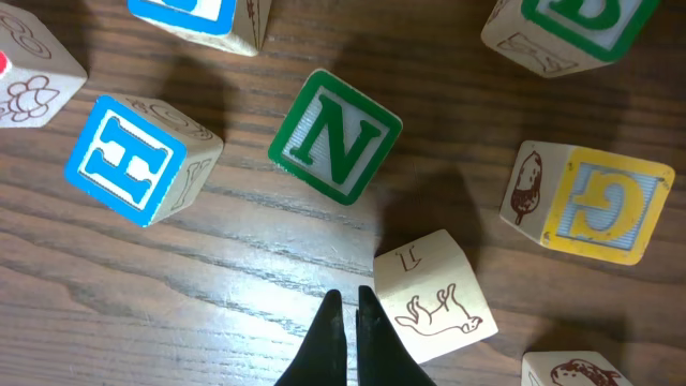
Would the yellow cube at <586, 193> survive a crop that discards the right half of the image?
No

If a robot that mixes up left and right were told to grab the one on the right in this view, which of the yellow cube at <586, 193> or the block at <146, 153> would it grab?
The block

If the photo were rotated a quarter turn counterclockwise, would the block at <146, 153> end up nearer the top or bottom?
Bottom

